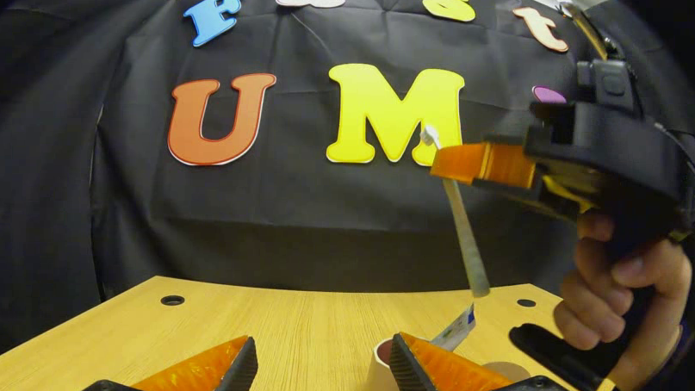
> Is the point at (524, 365) less than 4.3 inches from the camera? (Y/N)
N.
> is the camera less than 40 inches away from the wooden table at (294, 325)
(Y/N)
Y.
> Is the point at (104, 315) at a shallower depth than the point at (290, 117)? (Y/N)
Y.
> Give the depth of the point at (223, 119) relative to the camera.
Roughly 23.3 inches.
> Is the point at (318, 381) more than 24 inches from where the picture was taken? (Y/N)
N.
> What's the range from the camera to the point at (189, 216)?
Roughly 21.9 inches.
